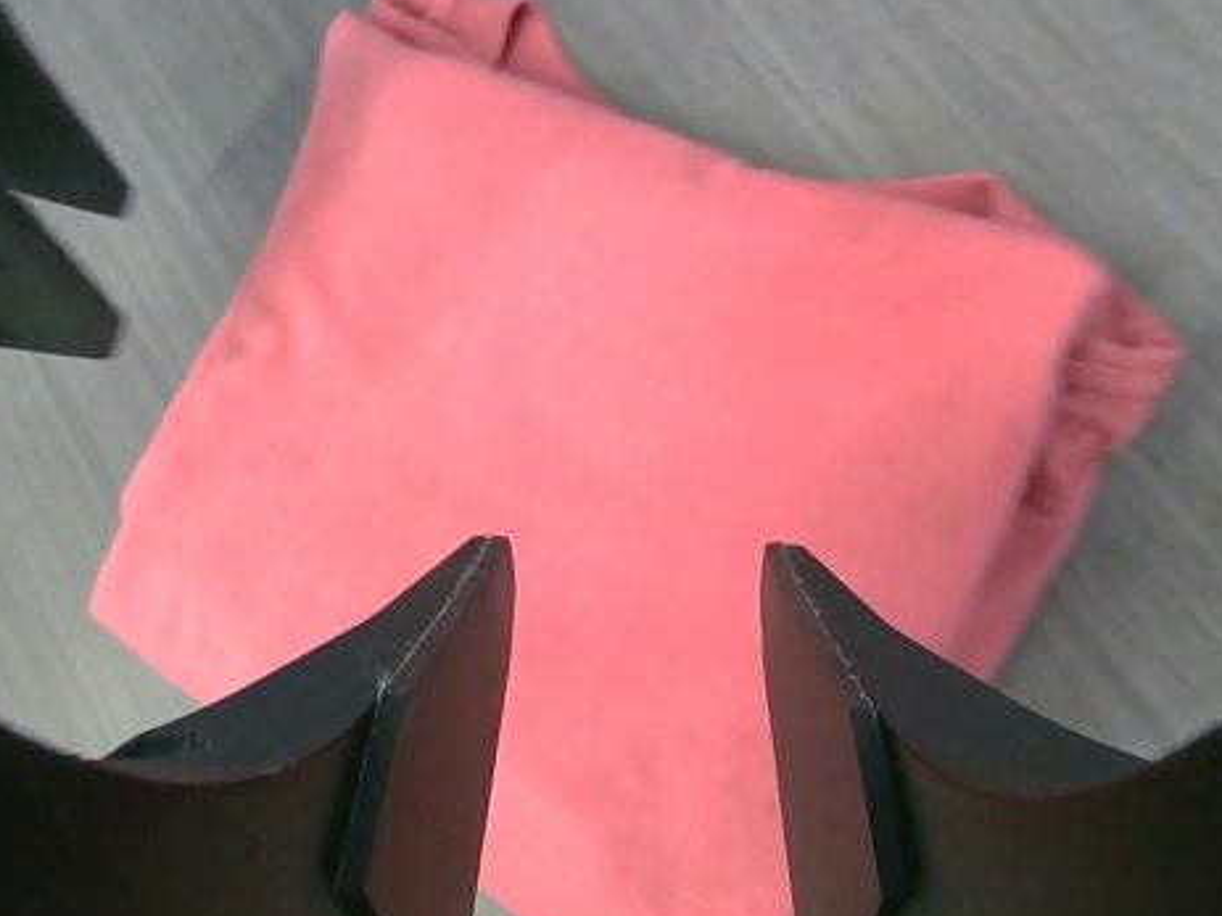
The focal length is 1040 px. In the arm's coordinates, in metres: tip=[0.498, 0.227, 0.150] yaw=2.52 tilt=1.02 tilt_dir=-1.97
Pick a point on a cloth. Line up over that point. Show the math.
Cloth: pixel (531, 318)
Spot straight below the gripper: (799, 563)
Offset right in the image ≈ -0.062 m
Offset up in the image ≈ 0.063 m
Image right, in the arm's axes = (cos(yaw), sin(yaw)) = (cos(2.52), sin(2.52)) = (-0.813, 0.582)
Image up, in the arm's axes = (-sin(yaw), cos(yaw)) = (-0.582, -0.813)
Move = offset right × image right + offset up × image up = -0.062 × (-0.813, 0.582) + 0.063 × (-0.582, -0.813) = (0.014, -0.087) m
Goal = tip + move = (0.498, 0.227) + (0.014, -0.087) = (0.512, 0.140) m
Length of the move = √(0.014² + (-0.087)²) = 0.088 m
Lined up before moving (within 0.02 m)? 0.088 ≥ 0.02, so no
